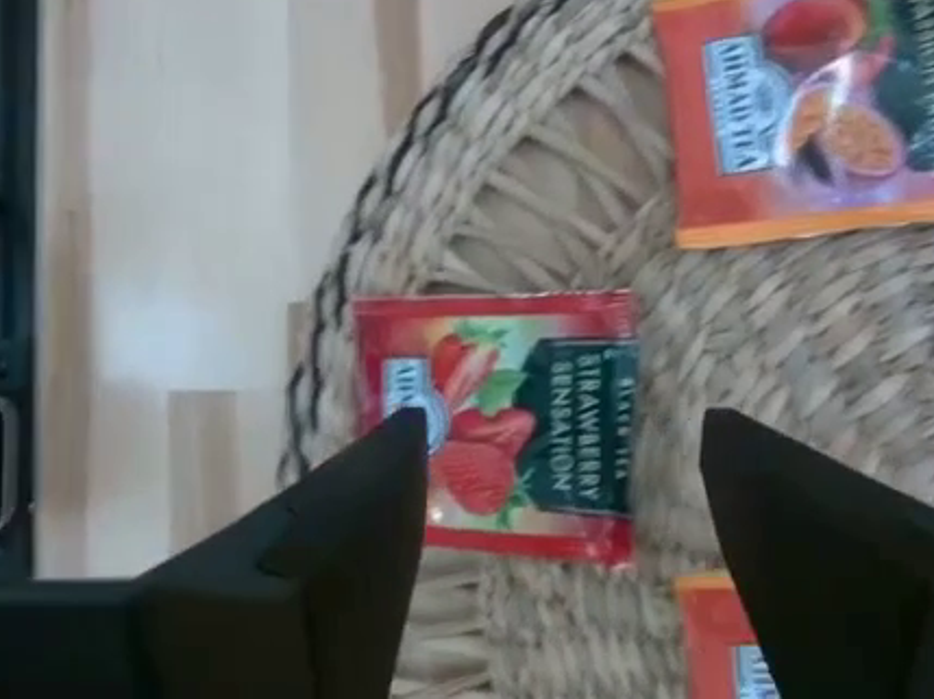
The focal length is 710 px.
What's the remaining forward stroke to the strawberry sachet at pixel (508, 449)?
56 millimetres or so.
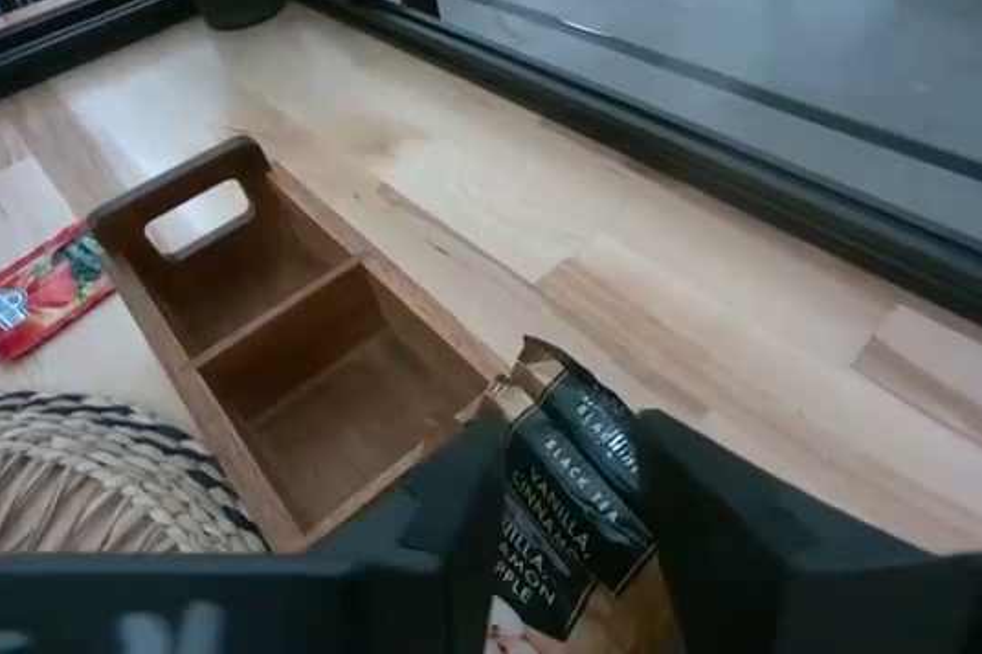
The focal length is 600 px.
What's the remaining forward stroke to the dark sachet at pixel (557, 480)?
10 millimetres or so.
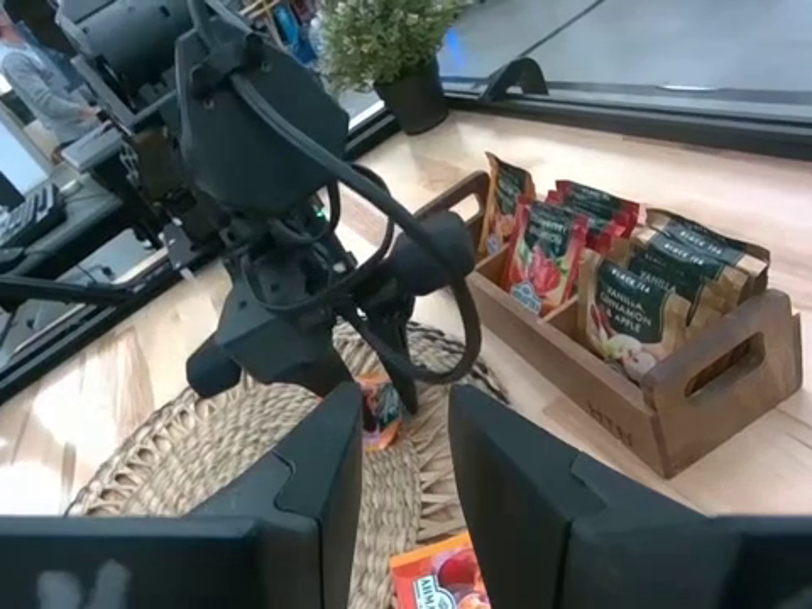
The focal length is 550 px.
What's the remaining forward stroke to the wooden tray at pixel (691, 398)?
107 millimetres or so.
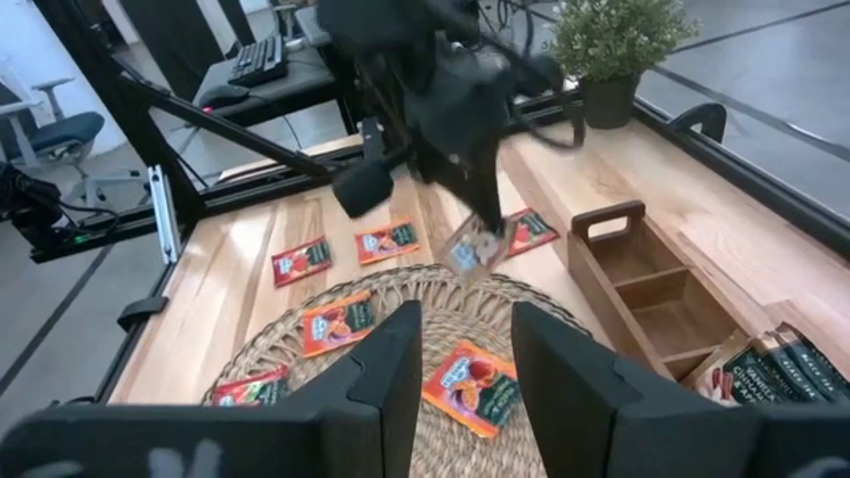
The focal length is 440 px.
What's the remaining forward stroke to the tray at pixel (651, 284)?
225 millimetres or so.
